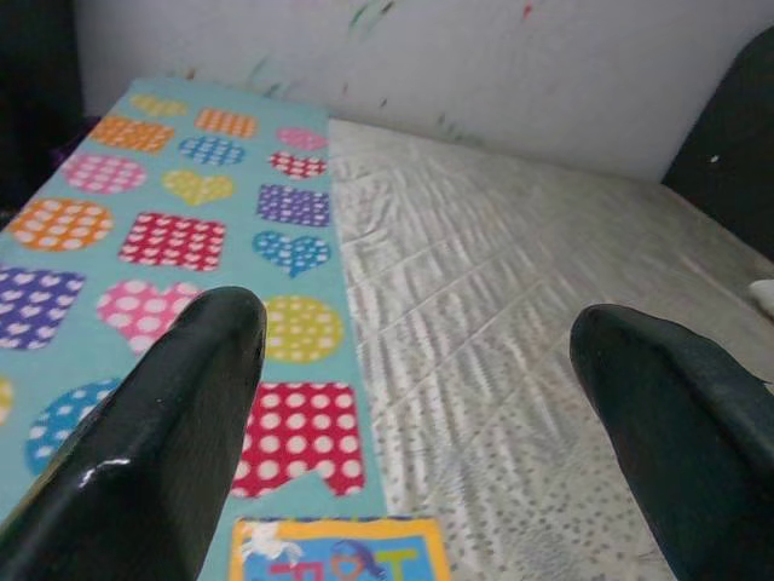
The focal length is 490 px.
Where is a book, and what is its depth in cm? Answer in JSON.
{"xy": [380, 550], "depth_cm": 42.5}
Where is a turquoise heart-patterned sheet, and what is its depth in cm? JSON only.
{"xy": [195, 190], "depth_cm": 84.9}
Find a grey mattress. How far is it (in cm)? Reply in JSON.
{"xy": [477, 251], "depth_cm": 94.1}
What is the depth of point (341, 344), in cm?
63.7
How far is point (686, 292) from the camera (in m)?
1.06
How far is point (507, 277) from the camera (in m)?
0.89
